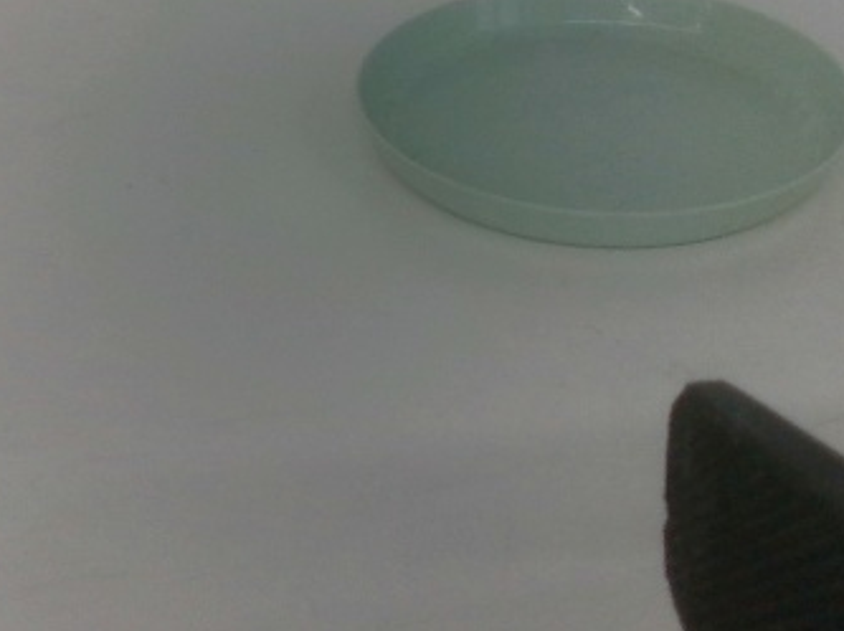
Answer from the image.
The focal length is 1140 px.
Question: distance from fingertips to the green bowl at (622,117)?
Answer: 0.371 m in a straight line.

